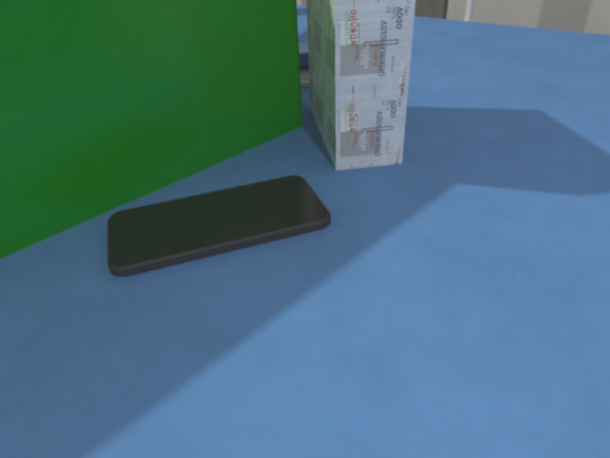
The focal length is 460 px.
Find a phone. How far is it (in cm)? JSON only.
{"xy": [212, 224], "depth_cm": 30.9}
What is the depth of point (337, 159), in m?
0.38
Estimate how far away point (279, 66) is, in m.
0.41
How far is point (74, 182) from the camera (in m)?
0.32
